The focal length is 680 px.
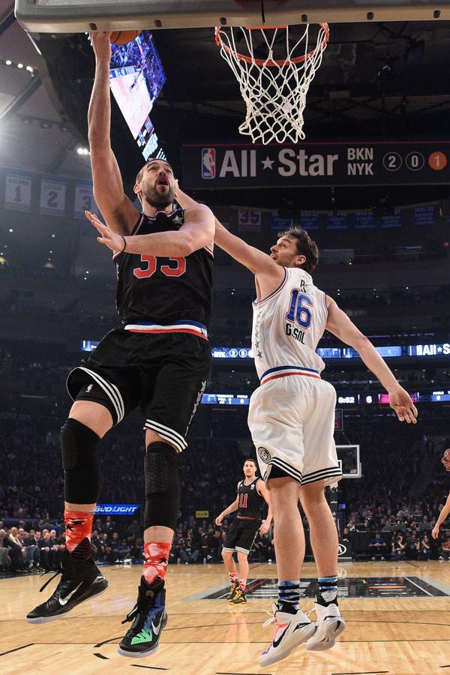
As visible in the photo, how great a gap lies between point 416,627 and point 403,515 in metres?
23.8

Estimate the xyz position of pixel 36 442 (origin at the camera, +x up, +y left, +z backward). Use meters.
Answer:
(-5.42, 9.76, -35.28)

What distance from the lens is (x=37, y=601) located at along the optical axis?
11.6 metres

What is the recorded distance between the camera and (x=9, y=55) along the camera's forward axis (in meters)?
18.6

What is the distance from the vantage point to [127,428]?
39.6 metres

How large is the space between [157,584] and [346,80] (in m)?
9.26

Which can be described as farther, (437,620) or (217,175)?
(217,175)

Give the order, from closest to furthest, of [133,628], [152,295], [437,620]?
[133,628]
[152,295]
[437,620]

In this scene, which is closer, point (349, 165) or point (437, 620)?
point (437, 620)

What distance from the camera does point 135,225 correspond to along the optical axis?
4.19m

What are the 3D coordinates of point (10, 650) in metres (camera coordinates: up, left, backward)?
(-2.98, 2.04, -6.49)

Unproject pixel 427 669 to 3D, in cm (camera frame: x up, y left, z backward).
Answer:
(-255, -156, -523)

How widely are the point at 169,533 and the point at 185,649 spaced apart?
3.67 metres

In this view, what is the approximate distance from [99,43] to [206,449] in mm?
37194

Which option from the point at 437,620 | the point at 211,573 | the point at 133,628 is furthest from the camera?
the point at 211,573

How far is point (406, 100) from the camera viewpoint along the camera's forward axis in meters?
10.9

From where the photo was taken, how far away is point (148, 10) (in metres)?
3.77

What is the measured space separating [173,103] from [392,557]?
1947cm

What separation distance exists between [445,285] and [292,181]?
3239 centimetres

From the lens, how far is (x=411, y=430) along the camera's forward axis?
41531 mm

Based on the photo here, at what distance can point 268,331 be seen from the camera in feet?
16.6

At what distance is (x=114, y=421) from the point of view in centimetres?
377

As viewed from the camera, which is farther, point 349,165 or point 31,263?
point 31,263
